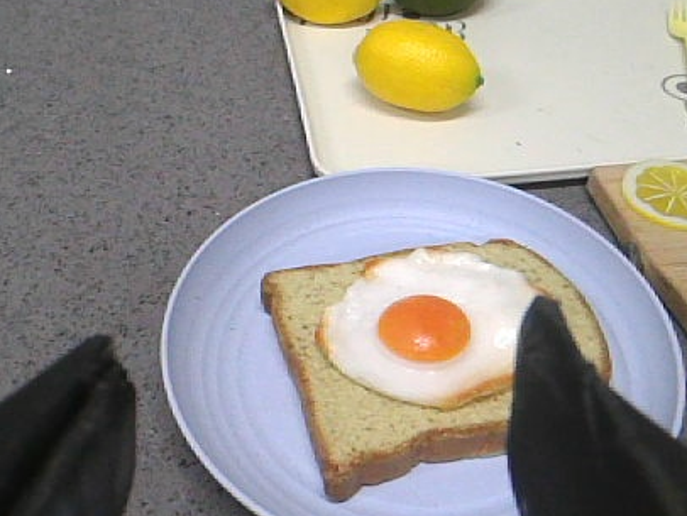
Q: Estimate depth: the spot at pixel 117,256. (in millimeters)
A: 444 mm
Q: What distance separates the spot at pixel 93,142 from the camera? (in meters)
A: 0.517 m
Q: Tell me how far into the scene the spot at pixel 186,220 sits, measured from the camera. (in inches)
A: 18.3 in
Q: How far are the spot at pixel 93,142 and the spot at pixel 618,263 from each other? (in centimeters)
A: 31.9 cm
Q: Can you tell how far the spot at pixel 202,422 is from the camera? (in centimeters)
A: 34.6 cm
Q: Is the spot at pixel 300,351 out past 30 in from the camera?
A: no
